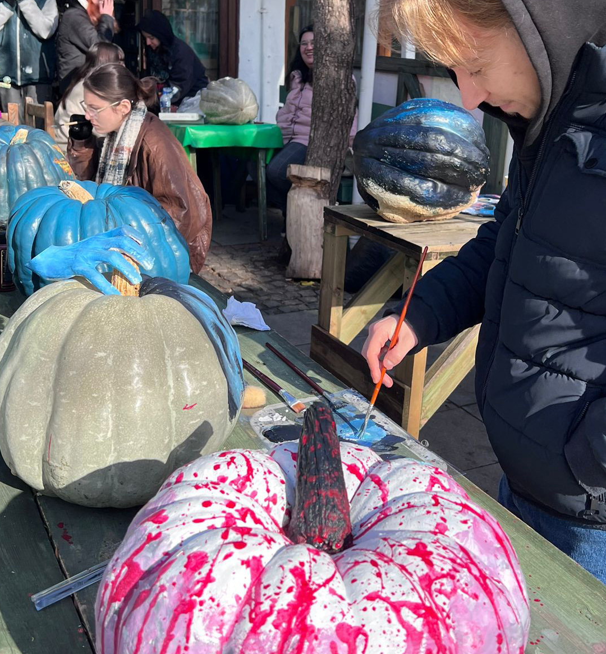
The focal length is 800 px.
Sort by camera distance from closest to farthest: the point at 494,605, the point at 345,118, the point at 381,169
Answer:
the point at 494,605 → the point at 381,169 → the point at 345,118

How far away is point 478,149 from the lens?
3.85 meters

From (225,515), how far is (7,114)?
528 cm

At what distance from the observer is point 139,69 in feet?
32.8

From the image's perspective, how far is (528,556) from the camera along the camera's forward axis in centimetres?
150

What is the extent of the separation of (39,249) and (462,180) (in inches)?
82.4

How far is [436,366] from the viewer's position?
12.2 ft

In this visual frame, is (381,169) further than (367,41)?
No

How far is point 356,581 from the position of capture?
3.22 ft

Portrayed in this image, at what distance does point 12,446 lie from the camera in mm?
1571

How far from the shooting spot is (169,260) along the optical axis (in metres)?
2.67

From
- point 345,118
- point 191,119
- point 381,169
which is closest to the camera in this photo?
point 381,169

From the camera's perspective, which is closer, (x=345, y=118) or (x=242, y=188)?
(x=345, y=118)

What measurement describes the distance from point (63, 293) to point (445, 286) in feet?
3.02

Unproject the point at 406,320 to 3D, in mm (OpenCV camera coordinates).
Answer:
(260, -16, 1989)

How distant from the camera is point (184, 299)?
178 cm

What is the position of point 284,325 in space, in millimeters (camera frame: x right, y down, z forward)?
(-132, -10, 5666)

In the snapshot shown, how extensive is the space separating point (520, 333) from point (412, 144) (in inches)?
95.3

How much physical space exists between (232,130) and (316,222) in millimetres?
1854

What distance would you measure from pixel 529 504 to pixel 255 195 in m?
8.31

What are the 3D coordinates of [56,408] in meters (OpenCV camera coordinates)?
(-0.48, 0.16, 1.56)

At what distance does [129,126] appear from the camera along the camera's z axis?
12.6 feet

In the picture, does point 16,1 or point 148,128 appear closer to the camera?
point 148,128
